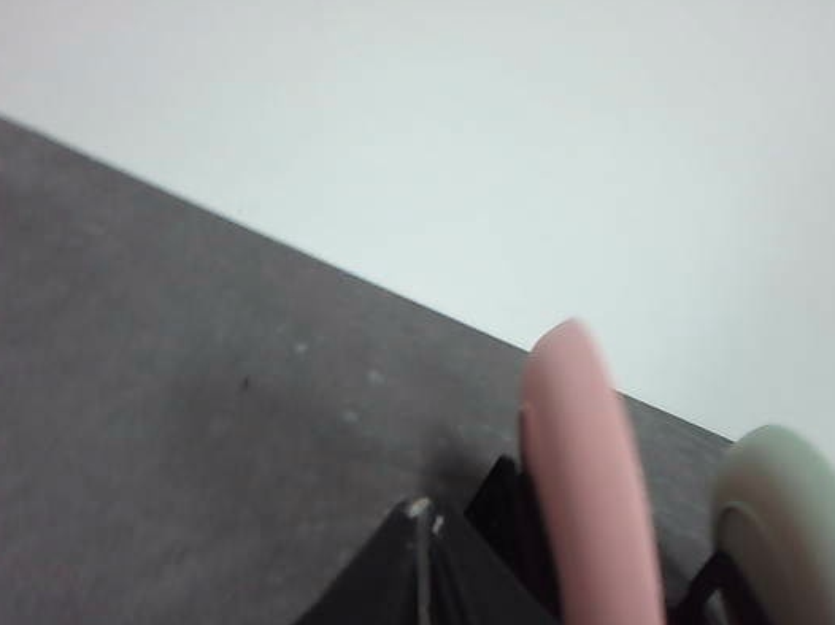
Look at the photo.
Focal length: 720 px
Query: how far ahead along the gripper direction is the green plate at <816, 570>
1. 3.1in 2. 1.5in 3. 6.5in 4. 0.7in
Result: 3
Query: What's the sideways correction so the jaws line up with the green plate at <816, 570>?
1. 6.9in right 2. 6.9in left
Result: 1
